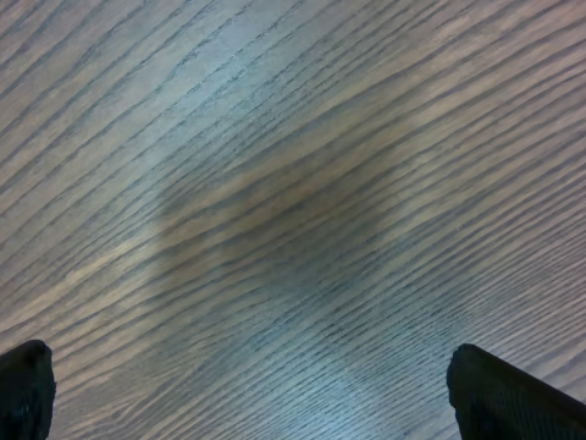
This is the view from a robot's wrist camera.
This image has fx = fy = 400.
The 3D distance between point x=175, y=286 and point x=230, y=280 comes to 3 centimetres.
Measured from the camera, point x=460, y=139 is 18 centimetres away.
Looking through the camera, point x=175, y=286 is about 19 centimetres away.
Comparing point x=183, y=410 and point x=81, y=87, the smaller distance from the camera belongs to point x=81, y=87.
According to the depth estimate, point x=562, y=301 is 20 centimetres from the camera.
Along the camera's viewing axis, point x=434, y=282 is 19 centimetres out.
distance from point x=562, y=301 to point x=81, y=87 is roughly 24 centimetres
